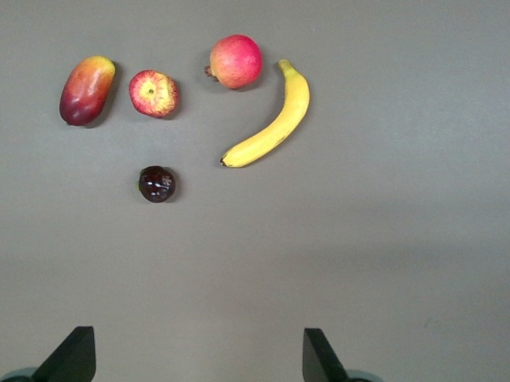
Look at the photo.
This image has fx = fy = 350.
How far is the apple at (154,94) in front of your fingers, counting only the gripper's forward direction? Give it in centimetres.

38.7 cm.

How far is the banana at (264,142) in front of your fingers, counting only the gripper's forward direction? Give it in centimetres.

40.2 cm.

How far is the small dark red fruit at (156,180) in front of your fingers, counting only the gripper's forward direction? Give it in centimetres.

40.9 cm.

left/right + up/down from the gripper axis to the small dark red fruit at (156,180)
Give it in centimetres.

Left by 9.3 cm, up by 7.7 cm.

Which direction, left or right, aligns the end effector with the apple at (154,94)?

Left.

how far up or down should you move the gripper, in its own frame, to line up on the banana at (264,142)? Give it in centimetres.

Up by 13.7 cm.

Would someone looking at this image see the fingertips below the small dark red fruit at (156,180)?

Yes.

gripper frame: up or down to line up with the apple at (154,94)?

Up.

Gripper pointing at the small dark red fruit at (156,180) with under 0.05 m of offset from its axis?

No.

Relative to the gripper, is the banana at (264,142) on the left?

No.

